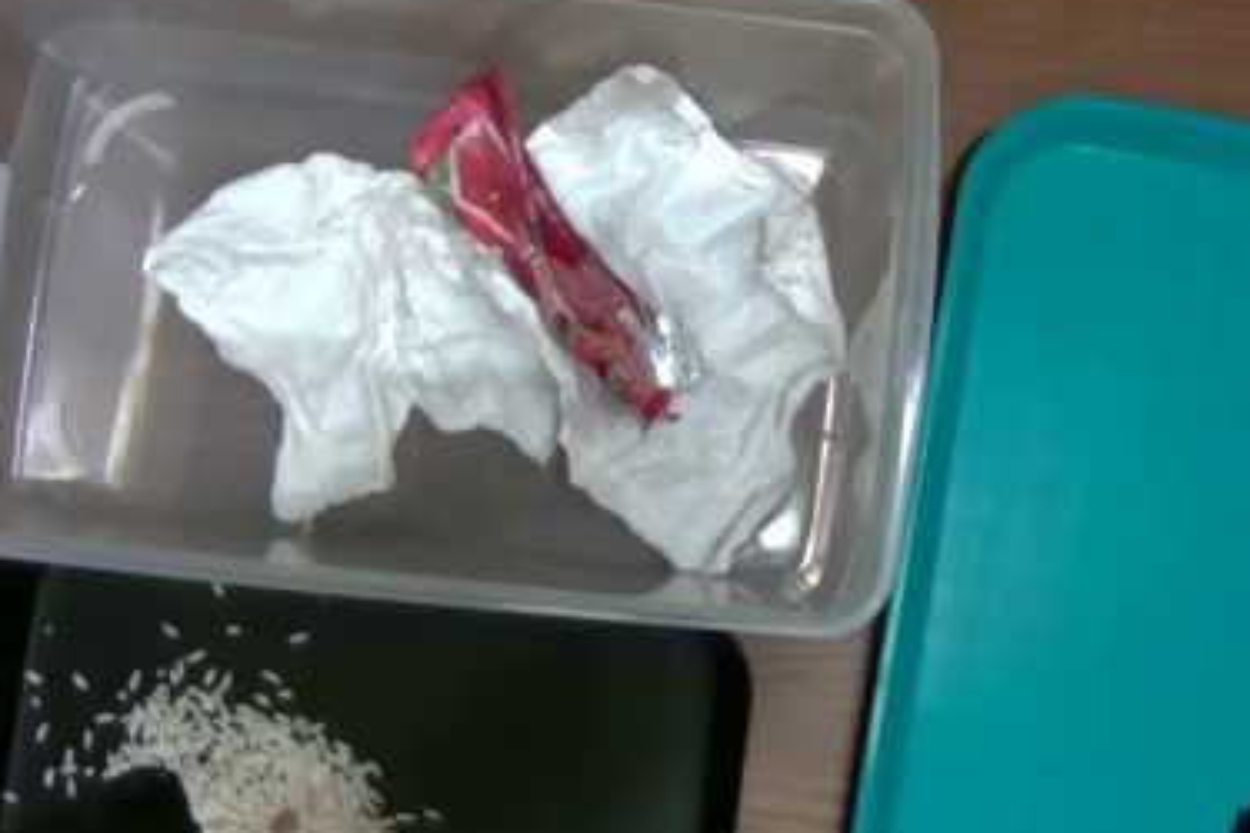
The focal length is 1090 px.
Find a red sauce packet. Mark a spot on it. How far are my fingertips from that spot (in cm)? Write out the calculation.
Where the fingertips would meet: at (709, 831), depth ≈ 9.5 cm
Red sauce packet: at (475, 171), depth ≈ 36.3 cm
Forward = object depth - fingertip depth = 36.3 - 9.5 = 26.8 cm
Right of the fingertips ≈ -8.1 cm
Down from the fingertips ≈ -12.6 cm
Straight-line distance = √(forward² + right² + down²) = √(26.8² + (-8.1)² + (-12.6)²) = 30.7 cm
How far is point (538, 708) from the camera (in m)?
0.393
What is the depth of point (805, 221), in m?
0.383
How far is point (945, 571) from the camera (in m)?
0.401
